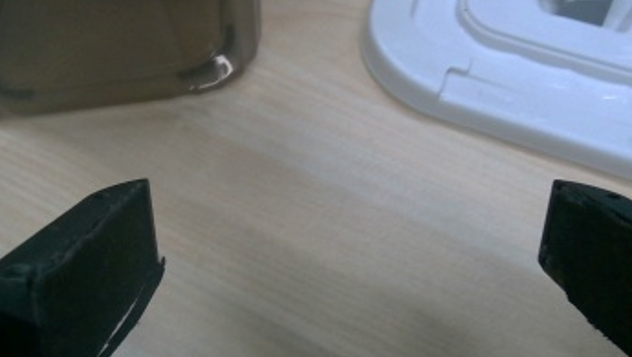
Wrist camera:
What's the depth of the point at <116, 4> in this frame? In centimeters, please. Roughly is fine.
18 cm, roughly.
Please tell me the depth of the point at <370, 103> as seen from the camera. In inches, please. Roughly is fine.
Estimated at 6 in.
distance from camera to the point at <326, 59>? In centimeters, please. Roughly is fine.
Its depth is about 17 cm.
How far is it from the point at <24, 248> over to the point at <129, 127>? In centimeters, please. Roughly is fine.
Looks like 10 cm.
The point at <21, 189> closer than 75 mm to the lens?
no
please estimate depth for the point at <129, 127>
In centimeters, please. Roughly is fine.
Around 15 cm.
